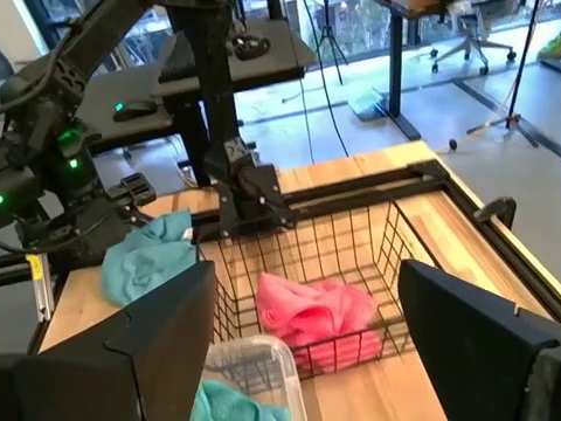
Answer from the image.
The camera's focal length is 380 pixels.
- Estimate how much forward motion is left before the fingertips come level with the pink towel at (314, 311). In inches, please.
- 11.8 in
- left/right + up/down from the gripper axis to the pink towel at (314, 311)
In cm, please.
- 3.6 cm right and 22.7 cm down
